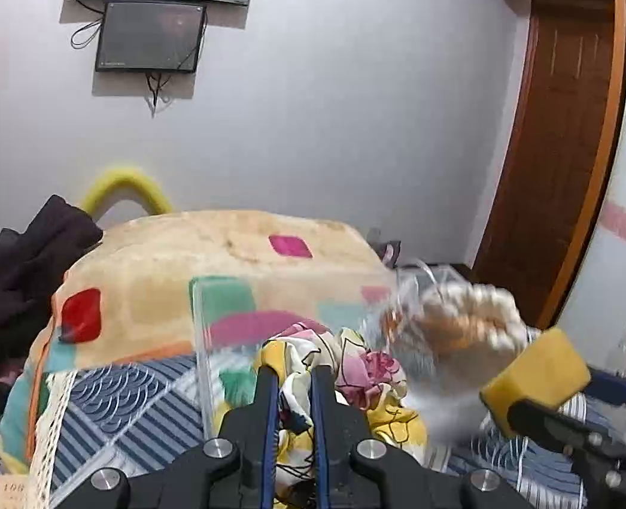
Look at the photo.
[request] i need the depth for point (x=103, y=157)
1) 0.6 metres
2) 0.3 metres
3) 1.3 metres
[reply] 3)
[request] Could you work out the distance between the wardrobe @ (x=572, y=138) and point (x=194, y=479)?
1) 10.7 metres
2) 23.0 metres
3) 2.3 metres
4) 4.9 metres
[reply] 3)
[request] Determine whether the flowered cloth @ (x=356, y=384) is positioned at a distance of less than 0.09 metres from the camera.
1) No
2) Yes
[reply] 1)
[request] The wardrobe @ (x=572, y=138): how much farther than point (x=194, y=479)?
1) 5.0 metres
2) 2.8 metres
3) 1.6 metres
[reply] 3)
